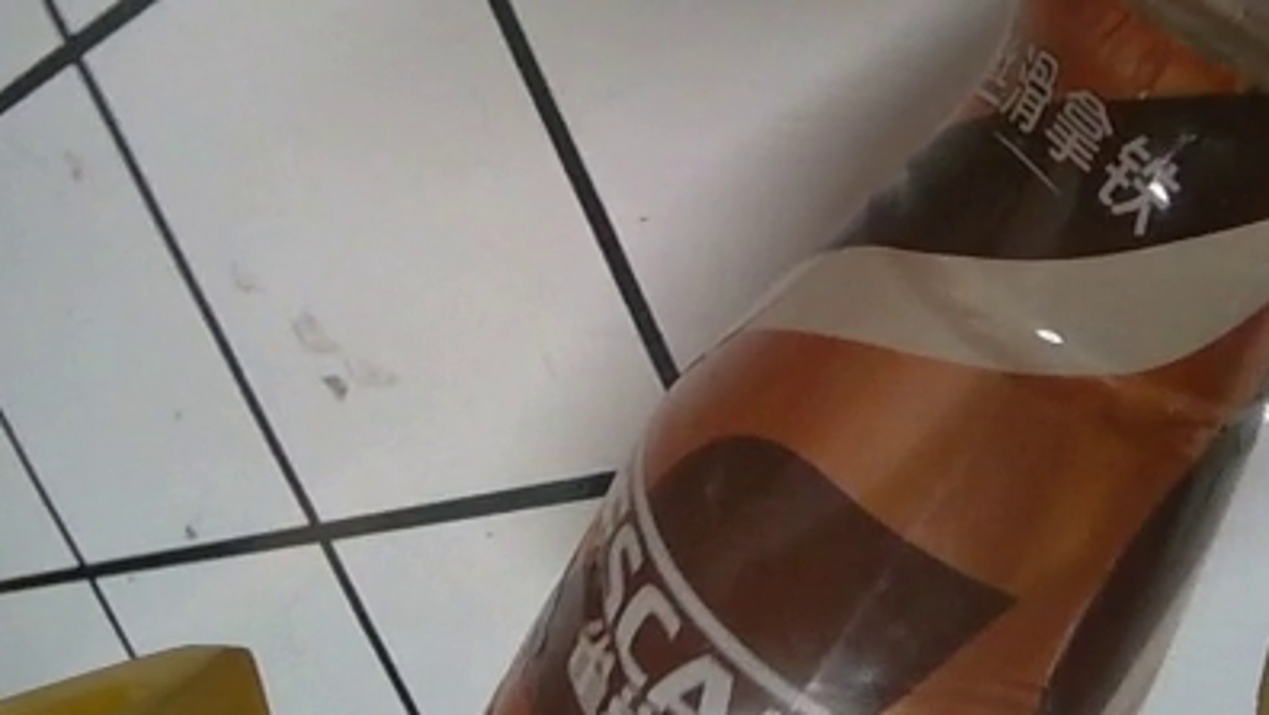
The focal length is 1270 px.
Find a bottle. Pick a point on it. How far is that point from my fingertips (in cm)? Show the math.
Where the fingertips would meet: pixel (757, 705), depth ~ 9.3 cm
Bottle: pixel (847, 639), depth ~ 10.7 cm
Forward = object depth - fingertip depth = 10.7 - 9.3 = 1.4 cm
Right of the fingertips ~ 0.8 cm
Down from the fingertips ~ -0.1 cm
Total distance = sqrt(forward**2 + right**2 + down**2) = sqrt(1.4**2 + 0.8**2 + (-0.1)**2) = 1.6 cm
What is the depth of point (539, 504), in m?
0.204
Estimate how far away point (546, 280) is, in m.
0.185
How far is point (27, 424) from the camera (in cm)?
28.9
